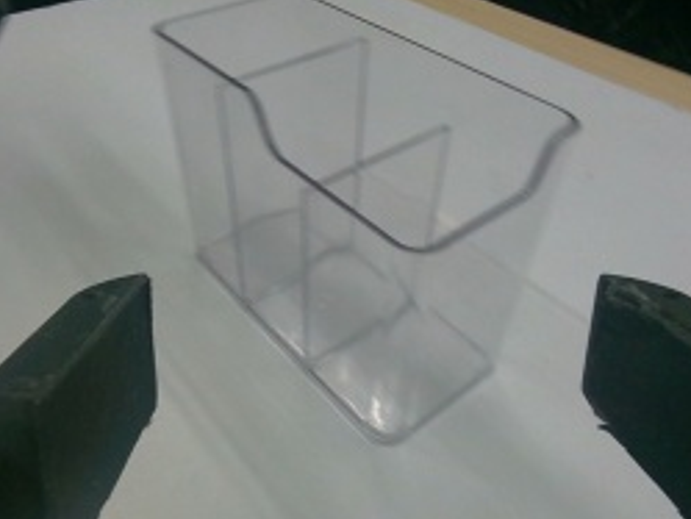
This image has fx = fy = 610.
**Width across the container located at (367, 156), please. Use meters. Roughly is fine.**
Roughly 0.13 m.

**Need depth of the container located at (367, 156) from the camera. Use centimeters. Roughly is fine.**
Roughly 24 cm.

